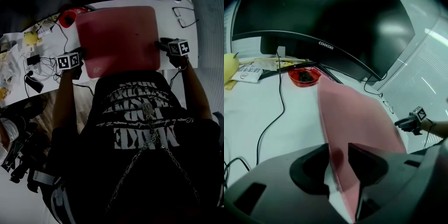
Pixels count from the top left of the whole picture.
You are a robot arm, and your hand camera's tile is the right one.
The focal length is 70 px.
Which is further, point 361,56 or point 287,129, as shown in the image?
point 361,56

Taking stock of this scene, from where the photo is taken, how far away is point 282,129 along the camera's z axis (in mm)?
86

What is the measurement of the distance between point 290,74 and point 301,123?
0.469ft

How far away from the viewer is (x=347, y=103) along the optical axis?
0.606 feet

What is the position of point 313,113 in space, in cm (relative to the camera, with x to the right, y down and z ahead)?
(-4.5, 0.3, 13.2)

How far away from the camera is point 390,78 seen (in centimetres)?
55.7

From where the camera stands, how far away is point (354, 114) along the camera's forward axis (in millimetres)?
167

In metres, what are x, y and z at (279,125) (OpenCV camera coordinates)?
(-0.090, 0.021, 0.086)

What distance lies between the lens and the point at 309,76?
0.16 meters

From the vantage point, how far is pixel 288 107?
110mm

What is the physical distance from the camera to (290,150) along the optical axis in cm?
7.6

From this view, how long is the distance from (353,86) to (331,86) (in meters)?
0.18

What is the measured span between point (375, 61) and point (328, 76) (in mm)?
199

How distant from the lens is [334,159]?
0.10 meters

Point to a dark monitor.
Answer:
(327, 39)

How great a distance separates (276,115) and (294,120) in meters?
0.03

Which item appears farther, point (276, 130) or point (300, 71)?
point (300, 71)

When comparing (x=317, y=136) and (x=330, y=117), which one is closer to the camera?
(x=317, y=136)
